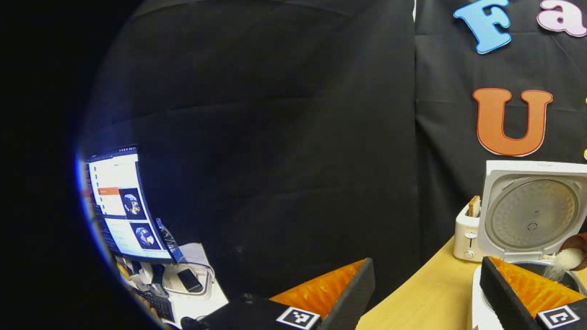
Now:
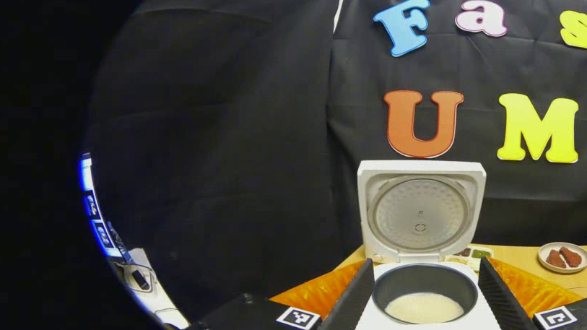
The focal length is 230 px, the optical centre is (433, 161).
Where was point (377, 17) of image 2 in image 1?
[457, 14]
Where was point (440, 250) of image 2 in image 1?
[543, 248]
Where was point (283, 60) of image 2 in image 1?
[368, 55]
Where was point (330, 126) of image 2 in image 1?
[418, 122]
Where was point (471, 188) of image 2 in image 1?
[585, 189]
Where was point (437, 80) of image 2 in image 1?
[524, 79]
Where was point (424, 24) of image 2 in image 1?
[506, 22]
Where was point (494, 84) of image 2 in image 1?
[580, 84]
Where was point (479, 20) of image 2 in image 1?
[559, 20]
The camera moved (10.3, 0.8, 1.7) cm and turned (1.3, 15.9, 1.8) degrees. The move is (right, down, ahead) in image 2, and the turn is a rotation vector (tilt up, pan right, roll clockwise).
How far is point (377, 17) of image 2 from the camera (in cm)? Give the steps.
Match in image 1: (457, 14)
Lens distortion: too large to triangulate
Depth by eye: about 83.4 cm
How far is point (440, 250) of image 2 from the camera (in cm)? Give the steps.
Match in image 1: (543, 248)
Lens distortion: too large to triangulate
Depth by eye: about 44.7 cm
